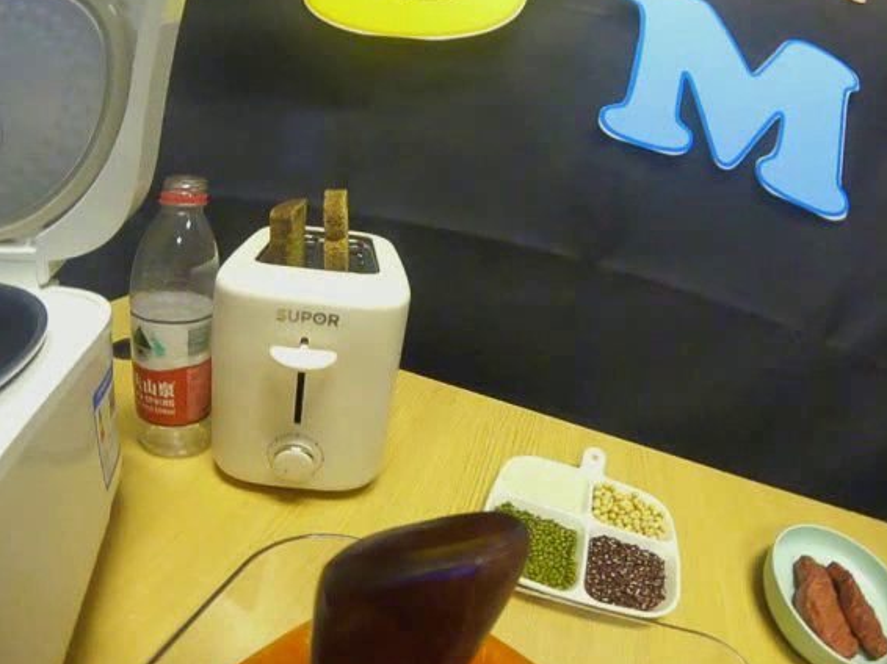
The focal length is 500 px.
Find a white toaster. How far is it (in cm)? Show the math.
Position in the image: (307, 320)
Edges: (212, 348), (398, 367)
Size in the image = √((398 − 212)² + (367 − 348)²) = 187 px
Real size ≈ 11.7 cm
Depth = focal length × real size ÷ size in the image = 500 × 11.7 ÷ 187 = 31.3 cm
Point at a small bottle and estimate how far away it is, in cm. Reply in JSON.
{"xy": [176, 262], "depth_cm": 29.0}
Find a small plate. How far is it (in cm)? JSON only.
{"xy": [789, 547], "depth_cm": 33.3}
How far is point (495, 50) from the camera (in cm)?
43.5
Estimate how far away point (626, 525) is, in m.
0.356
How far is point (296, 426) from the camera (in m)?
0.329
